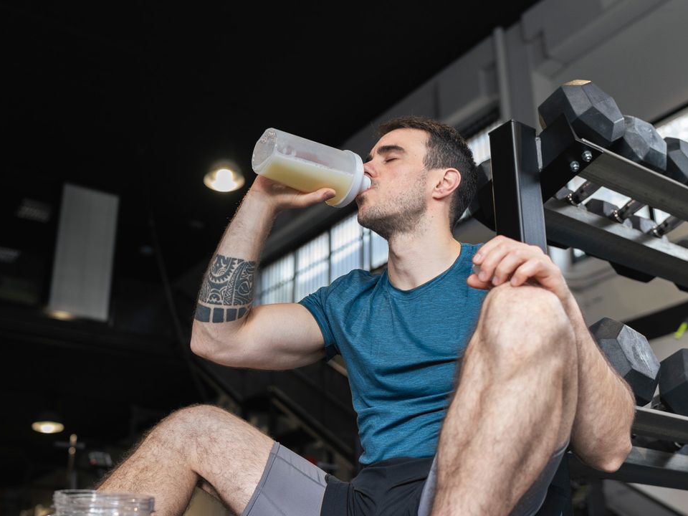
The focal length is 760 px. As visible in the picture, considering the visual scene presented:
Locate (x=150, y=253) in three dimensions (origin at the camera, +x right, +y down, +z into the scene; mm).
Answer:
(-1974, -47, 7712)

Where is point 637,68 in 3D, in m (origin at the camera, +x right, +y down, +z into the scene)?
(1.50, -0.97, 3.90)

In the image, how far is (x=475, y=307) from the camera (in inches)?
48.6

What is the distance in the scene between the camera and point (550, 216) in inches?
52.8

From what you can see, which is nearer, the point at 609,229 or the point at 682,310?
the point at 609,229

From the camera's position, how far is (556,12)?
13.3ft

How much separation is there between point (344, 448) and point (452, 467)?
380 cm

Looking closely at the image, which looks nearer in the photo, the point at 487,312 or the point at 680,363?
the point at 487,312

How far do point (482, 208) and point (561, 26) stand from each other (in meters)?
2.93

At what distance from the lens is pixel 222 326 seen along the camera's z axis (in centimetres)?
135

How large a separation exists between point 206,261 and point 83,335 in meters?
1.91

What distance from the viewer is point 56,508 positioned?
674mm

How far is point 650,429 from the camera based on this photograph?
1.25 metres

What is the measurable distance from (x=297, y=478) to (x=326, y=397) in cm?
375

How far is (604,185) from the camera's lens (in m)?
1.37

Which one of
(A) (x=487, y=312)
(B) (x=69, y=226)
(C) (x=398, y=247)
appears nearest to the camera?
(A) (x=487, y=312)

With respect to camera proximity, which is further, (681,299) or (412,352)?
(681,299)

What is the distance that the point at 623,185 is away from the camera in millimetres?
1393

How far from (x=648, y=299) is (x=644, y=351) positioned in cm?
255

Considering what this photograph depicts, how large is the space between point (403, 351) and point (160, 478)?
42cm

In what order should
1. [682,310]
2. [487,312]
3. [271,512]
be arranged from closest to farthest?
[487,312], [271,512], [682,310]

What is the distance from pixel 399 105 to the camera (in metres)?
5.12

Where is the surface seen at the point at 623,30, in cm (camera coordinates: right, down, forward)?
(139, -113, 379)
